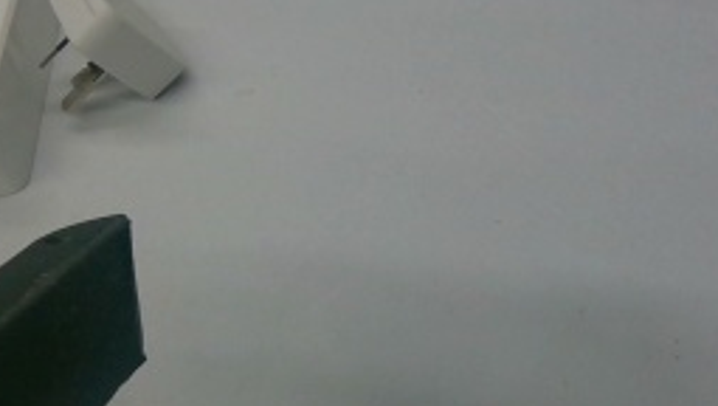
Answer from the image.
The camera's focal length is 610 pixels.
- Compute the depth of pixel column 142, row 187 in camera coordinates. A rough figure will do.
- 7 in from the camera.
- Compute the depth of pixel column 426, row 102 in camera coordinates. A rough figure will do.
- 7 in from the camera.
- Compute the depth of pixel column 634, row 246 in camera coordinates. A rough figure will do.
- 6 in from the camera.
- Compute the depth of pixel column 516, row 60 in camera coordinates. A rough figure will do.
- 8 in from the camera.
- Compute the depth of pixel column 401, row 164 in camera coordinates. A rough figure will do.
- 7 in from the camera.
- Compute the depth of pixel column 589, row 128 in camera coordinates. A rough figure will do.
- 7 in from the camera.
